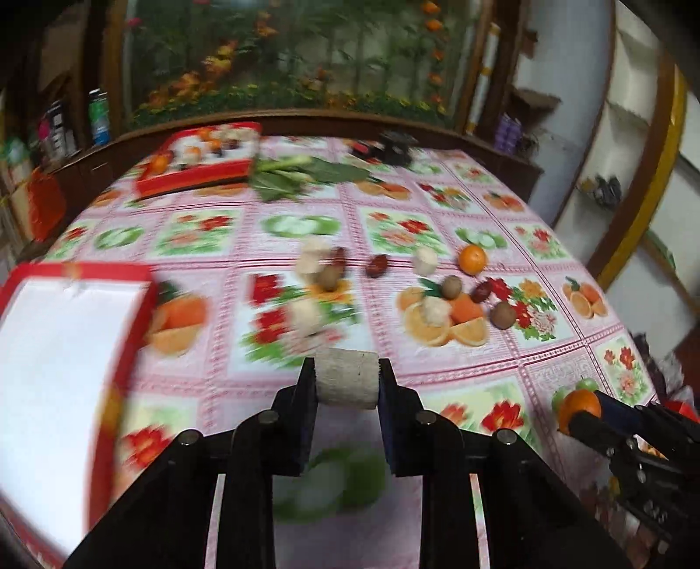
what is distance of the spot at (350, 72) to the camera -> 94.5 cm.
Depth difference? the spot at (488, 111) vs. the spot at (444, 267). -> 86.0 cm.
Tell me the distance from the viewpoint to the spot at (497, 307). -> 21.5 cm.
Does the spot at (555, 226) lie beyond 220 cm of the camera? -> Nope.
How long would a straight line from the spot at (572, 303) to the spot at (555, 226) be? -> 111.4 cm.
From where this photo was taken, how far away is the spot at (309, 505)? -> 11.2 cm.
